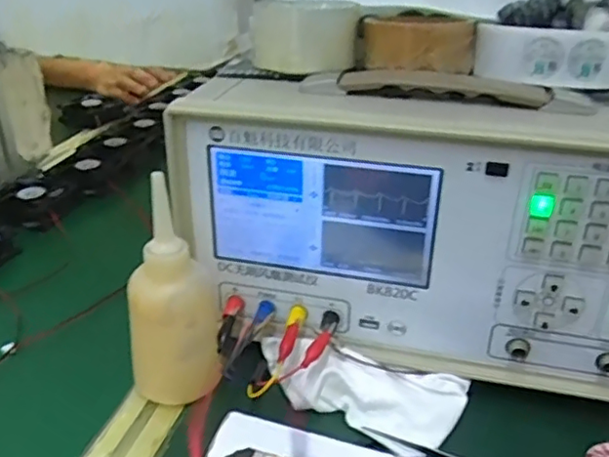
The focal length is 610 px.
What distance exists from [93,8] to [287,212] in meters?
0.434

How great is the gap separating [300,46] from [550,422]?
0.323m

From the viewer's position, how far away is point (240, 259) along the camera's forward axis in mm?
452

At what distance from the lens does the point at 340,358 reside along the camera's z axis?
43.6 cm

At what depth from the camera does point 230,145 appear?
0.410m

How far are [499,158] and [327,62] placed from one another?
0.154 m

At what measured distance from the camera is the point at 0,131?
703 millimetres

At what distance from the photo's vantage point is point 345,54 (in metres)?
0.462

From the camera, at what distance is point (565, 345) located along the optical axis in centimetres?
41.7

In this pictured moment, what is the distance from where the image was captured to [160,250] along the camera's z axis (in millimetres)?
403

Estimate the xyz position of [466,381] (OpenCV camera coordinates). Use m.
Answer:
(0.116, 0.109, 0.435)

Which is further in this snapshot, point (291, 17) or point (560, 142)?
point (291, 17)

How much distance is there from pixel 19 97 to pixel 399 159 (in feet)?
1.916

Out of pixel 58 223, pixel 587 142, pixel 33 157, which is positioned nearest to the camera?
pixel 587 142

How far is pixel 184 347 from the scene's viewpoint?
0.416 meters

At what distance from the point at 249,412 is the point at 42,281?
30.1 centimetres

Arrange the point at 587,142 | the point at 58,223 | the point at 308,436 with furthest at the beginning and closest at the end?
1. the point at 58,223
2. the point at 308,436
3. the point at 587,142

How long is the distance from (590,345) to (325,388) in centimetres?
18.3

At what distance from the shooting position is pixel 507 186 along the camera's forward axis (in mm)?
381

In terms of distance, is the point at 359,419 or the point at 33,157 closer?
the point at 359,419

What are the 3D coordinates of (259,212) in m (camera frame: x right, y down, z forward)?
(-0.032, -0.011, 0.432)

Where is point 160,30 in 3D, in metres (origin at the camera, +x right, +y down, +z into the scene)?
(-0.138, -0.190, 0.585)

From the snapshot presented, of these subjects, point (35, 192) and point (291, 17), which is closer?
point (291, 17)
